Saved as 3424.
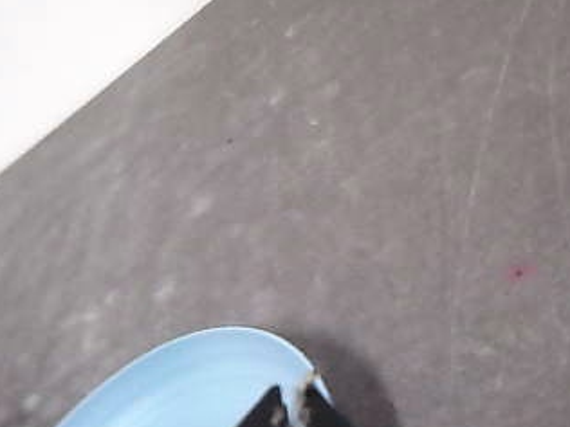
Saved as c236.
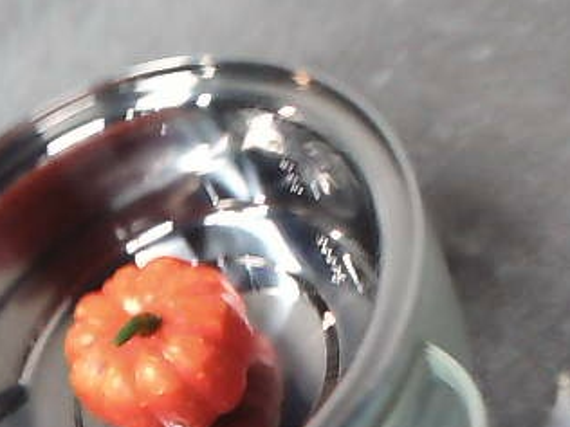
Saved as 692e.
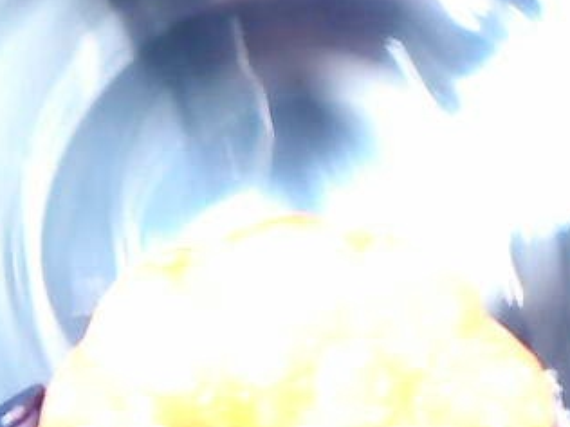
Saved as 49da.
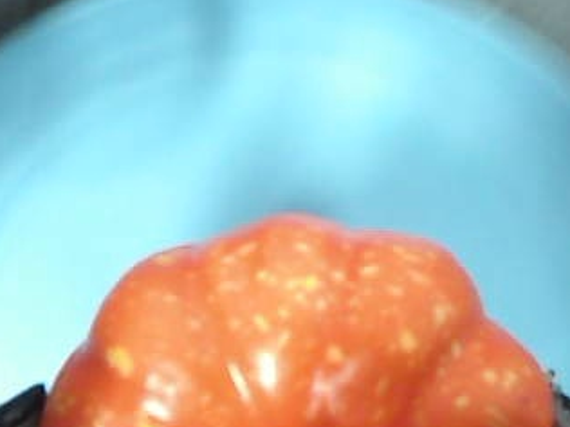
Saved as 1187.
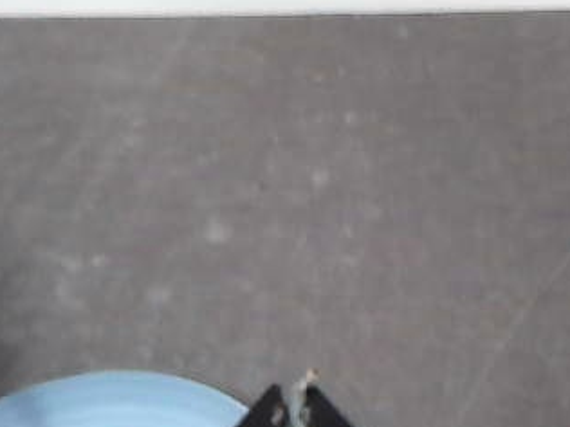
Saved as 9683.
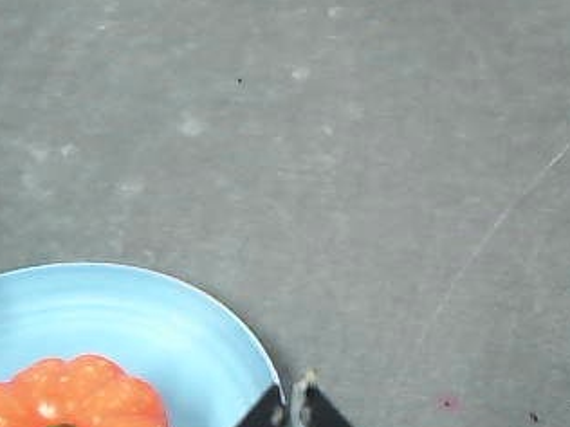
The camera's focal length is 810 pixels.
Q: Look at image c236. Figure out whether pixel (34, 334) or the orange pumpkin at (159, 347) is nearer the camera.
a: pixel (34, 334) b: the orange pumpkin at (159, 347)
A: b
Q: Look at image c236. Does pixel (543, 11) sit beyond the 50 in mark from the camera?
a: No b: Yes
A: a
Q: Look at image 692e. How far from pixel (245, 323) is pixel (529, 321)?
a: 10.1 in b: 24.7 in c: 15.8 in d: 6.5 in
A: d
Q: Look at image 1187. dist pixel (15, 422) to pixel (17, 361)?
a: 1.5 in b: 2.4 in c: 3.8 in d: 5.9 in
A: b
